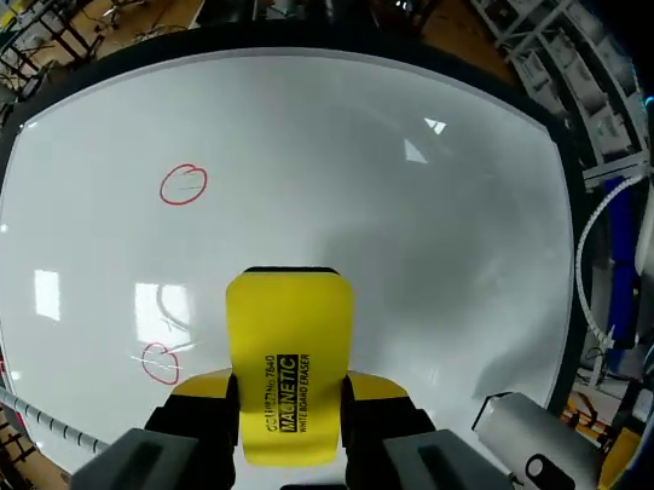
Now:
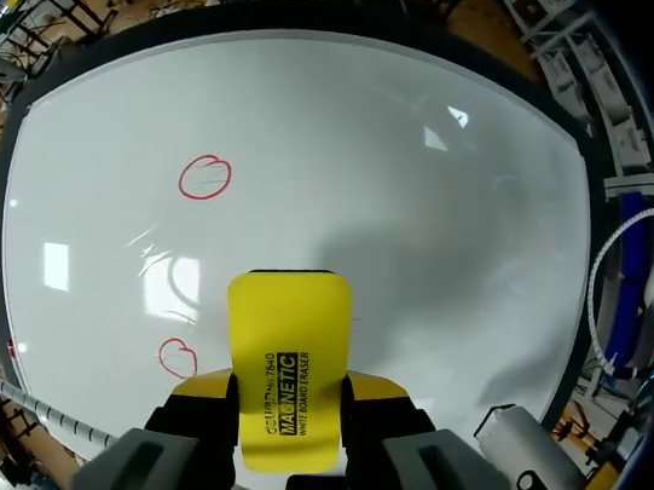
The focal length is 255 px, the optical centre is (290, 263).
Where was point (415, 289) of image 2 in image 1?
[400, 291]
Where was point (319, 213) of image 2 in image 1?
[300, 220]
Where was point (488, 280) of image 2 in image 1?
[476, 278]
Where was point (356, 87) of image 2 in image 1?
[332, 98]
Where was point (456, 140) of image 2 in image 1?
[435, 143]
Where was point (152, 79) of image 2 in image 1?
[141, 96]
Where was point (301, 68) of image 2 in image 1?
[280, 82]
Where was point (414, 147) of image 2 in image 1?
[391, 151]
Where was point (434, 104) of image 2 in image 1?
[410, 109]
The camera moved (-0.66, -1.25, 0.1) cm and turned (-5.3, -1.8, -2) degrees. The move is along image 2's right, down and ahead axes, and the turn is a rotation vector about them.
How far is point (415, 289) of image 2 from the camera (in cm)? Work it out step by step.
In image 1: (400, 291)
Lens distortion: too large to triangulate
Depth by eye: about 18.3 cm
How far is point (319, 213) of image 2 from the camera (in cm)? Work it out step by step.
In image 1: (300, 220)
Lens distortion: small
Without the rotation = (300, 220) rotated by (5.3, 1.8, 2) degrees = (310, 196)
Disparity in y = 196 - 213 = -17 px
Pixels from centre = 196 - 263 = -67 px
Depth = (focal length * move down - pixels from centre * move ahead) / disparity = (255 * (-1.25) - (-67) * 0.1) / (-17) = (-318.75 - (-6.7)) / (-17) = -312.05 / (-17) = 18.4 cm
